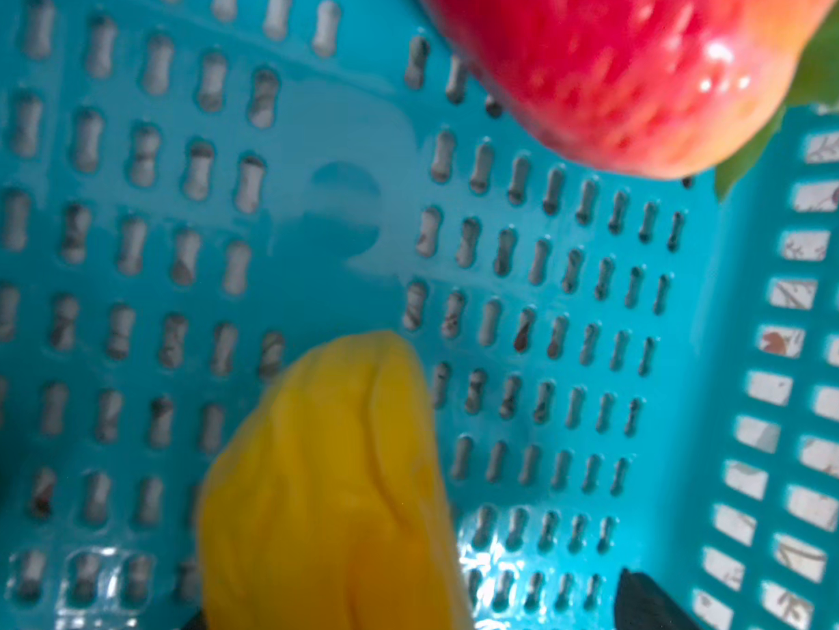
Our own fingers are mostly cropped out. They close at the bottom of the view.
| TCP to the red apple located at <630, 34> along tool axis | 14 mm |
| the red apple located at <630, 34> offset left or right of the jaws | Right 28 mm |
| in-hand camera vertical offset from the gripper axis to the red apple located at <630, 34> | Up 94 mm |
